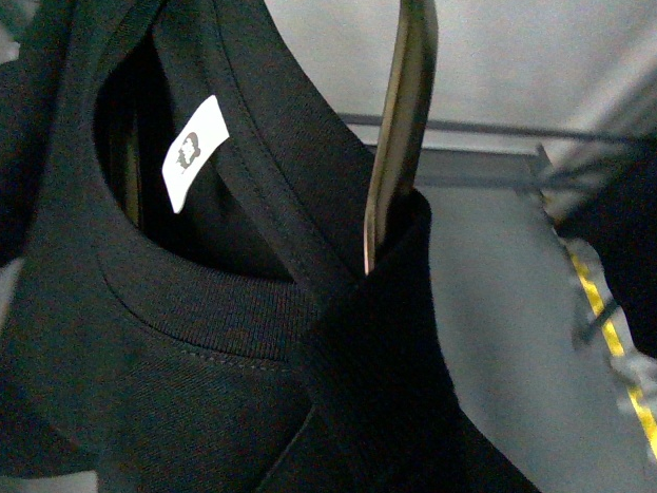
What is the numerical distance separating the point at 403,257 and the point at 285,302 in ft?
0.096

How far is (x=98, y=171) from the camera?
12.6cm

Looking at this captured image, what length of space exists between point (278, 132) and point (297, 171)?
0.035ft

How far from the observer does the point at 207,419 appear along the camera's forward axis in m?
0.092

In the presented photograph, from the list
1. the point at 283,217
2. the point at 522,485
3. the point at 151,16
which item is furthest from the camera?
the point at 151,16

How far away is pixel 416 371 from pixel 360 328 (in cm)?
1.2

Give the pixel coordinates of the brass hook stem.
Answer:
(401, 131)

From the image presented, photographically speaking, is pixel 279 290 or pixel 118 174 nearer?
pixel 279 290

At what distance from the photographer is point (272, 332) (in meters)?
0.089

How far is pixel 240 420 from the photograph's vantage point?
0.089 meters

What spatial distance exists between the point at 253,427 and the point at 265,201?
4.8cm

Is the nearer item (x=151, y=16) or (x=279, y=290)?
(x=279, y=290)

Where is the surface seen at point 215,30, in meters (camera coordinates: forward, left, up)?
(0.108, 0.029, 0.055)

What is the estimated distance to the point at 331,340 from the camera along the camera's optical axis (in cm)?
6.9

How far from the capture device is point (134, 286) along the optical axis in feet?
0.353

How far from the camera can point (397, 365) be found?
69 mm

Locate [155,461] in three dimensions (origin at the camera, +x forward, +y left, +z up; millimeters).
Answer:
(98, 41, -51)

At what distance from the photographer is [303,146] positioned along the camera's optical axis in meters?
0.085
